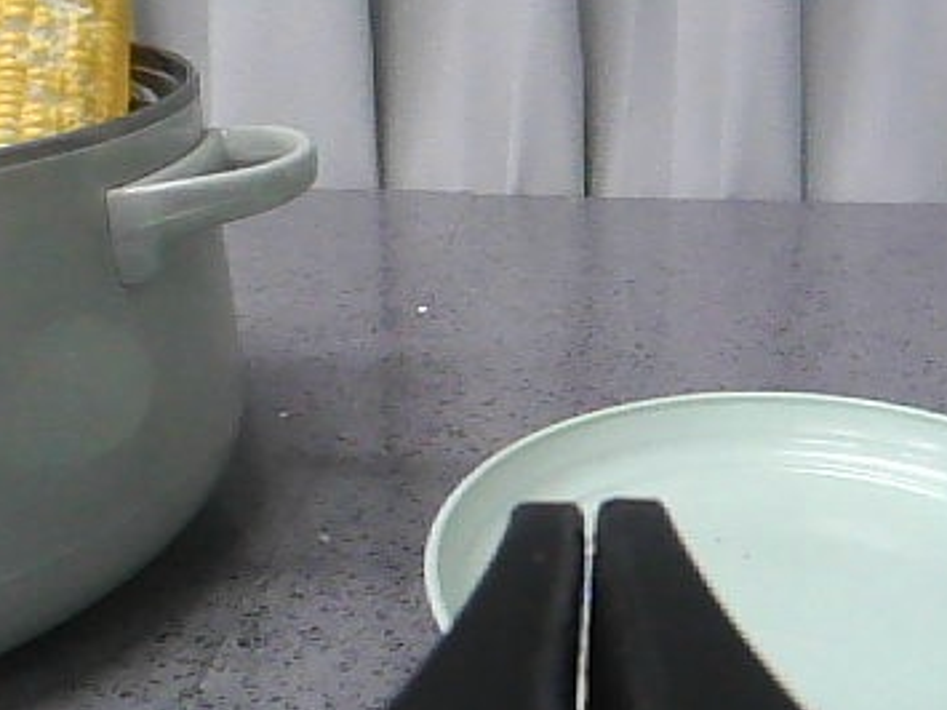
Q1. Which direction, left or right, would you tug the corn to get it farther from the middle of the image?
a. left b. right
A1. a

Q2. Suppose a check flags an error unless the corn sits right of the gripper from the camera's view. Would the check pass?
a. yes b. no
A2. b

